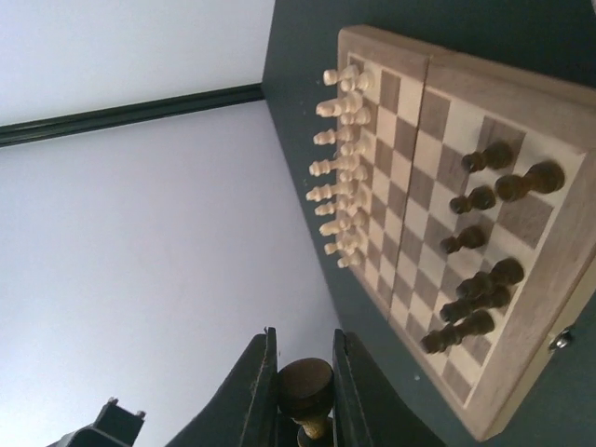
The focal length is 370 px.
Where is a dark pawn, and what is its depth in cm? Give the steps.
Pixel: (479, 323)
Endpoints: (423, 348), (491, 318)
Size in pixels = sqrt((491 - 423)^2 + (348 - 318)^2) = 74 px
True size ≈ 5.4 cm
Distance = focal length * true size / size in pixels = 370 * 5.4 / 74 = 27.0 cm
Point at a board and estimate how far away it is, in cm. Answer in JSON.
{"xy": [440, 102], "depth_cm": 25.1}
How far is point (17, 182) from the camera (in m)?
0.723
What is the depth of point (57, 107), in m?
0.712
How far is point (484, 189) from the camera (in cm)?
22.9
